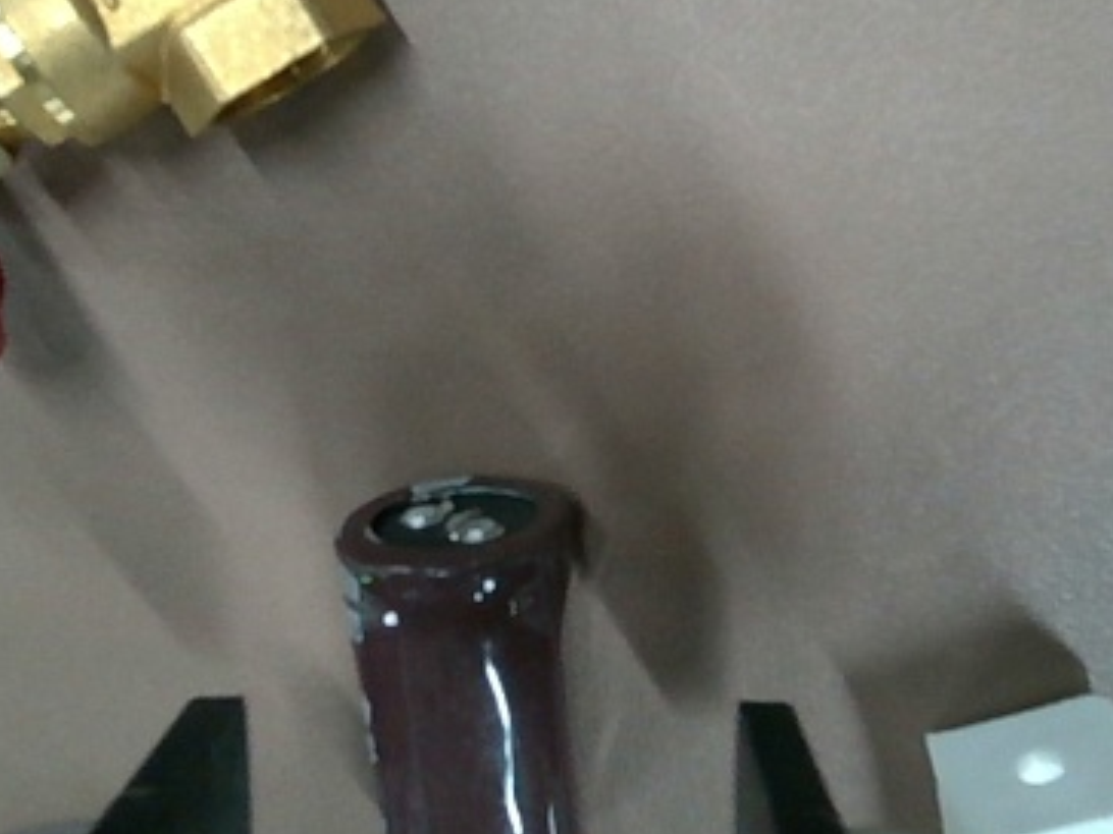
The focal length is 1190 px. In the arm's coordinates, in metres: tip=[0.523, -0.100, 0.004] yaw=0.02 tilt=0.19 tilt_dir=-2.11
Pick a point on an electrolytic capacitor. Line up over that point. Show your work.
Electrolytic capacitor: at (466, 777)
Going straight down, the gripper lands at: (489, 793)
Error right in the picture ~ 0.001 m
Error up in the picture ~ 0.017 m
Picture right, in the arm's axes = (cos(yaw), sin(yaw)) = (cos(0.02), sin(0.02)) = (1.000, 0.020)
Picture up, in the arm's axes = (-sin(yaw), cos(yaw)) = (-0.020, 1.000)
Move = error right * picture right + error up * picture up = 0.001 * (1.000, 0.020) + 0.017 * (-0.020, 1.000) = (0.001, 0.017) m
Target = tip + move = (0.523, -0.100) + (0.001, 0.017) = (0.524, -0.083) m
Length of the move = sqrt(0.001**2 + 0.017**2) = 0.017 m
Lined up before moving (within 0.02 m)? 0.017 < 0.02, so yes
